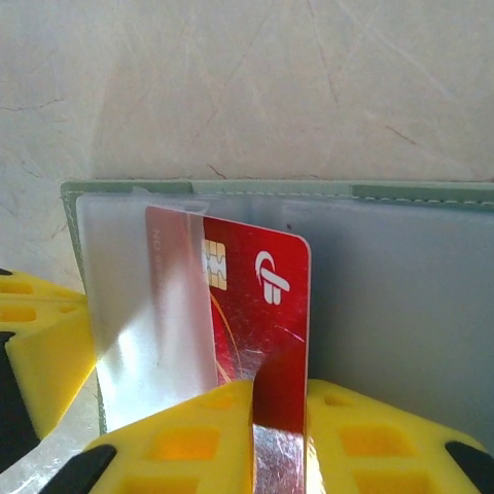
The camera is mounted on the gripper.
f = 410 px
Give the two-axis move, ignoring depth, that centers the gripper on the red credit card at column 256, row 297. left 0.5cm; up 2.5cm
